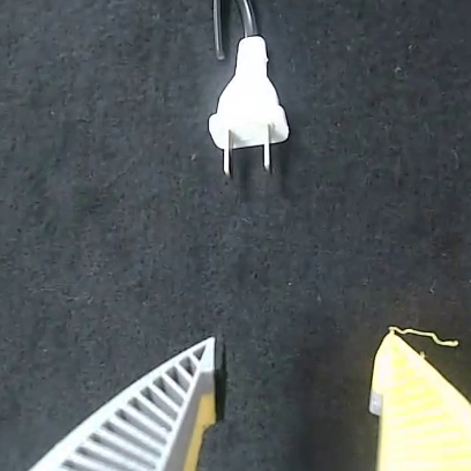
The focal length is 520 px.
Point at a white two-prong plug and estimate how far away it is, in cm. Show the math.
Position in the image: (248, 113)
Endpoints: (210, 116), (277, 97)
Size in pixels = sqrt((277 - 210)**2 + (116 - 97)**2) = 70 px
Physical size ~ 2.2 cm
Depth = focal length * physical size / size in pixels = 520 * 2.2 / 70 = 16.3 cm
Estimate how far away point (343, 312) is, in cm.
15.2
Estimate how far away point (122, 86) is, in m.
0.19
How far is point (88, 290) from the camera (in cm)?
16.8
